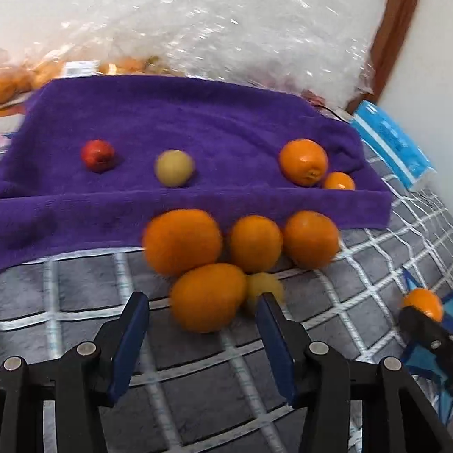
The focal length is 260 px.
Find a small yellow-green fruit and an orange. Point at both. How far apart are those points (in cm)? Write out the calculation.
Small yellow-green fruit: pixel (173, 166), depth: about 17.2 cm
Orange: pixel (180, 240), depth: about 12.4 cm
Gap in the image plane: about 5.0 cm
Depth gap = 17.2 - 12.4 = 4.8 cm
Distance = sqrt(gap in the image plane^2 + depth gap^2) = sqrt(5.0^2 + 4.8^2) = 6.9 cm
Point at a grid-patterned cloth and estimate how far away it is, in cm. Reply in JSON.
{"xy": [204, 416], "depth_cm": 9.6}
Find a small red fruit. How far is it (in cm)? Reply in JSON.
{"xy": [98, 154], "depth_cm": 16.9}
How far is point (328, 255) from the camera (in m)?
0.16
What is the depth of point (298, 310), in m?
0.15
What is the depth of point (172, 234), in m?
0.12
